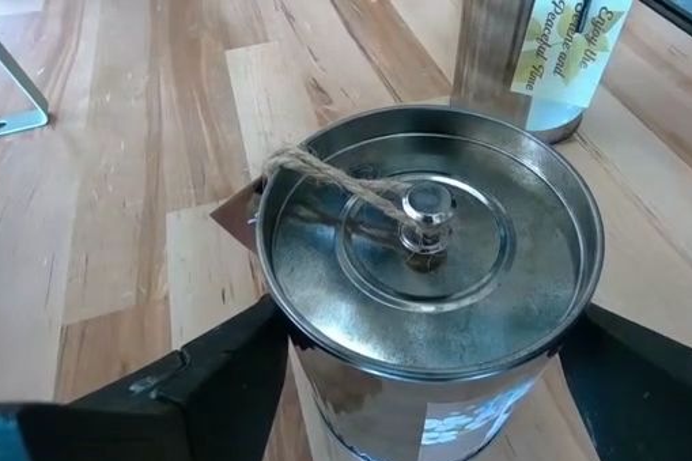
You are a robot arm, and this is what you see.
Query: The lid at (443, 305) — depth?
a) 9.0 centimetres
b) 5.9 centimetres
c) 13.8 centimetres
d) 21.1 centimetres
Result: a
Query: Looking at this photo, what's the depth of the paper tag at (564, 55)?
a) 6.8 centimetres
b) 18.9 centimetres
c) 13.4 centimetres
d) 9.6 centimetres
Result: b
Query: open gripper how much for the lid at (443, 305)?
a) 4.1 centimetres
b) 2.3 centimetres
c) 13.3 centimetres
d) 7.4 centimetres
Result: d
